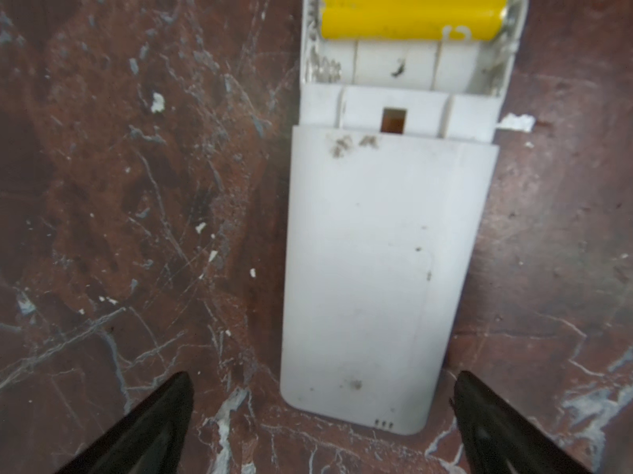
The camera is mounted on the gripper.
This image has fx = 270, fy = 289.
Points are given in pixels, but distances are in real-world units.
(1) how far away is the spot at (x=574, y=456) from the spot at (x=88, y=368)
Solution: 22.2 cm.
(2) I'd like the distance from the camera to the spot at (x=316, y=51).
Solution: 7.1 cm.
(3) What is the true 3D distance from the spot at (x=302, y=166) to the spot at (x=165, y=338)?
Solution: 10.4 cm.
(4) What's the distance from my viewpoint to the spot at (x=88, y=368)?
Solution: 14.1 cm.
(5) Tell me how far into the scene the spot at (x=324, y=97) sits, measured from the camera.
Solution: 7.0 cm.
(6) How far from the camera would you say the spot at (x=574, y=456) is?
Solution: 10.1 cm.
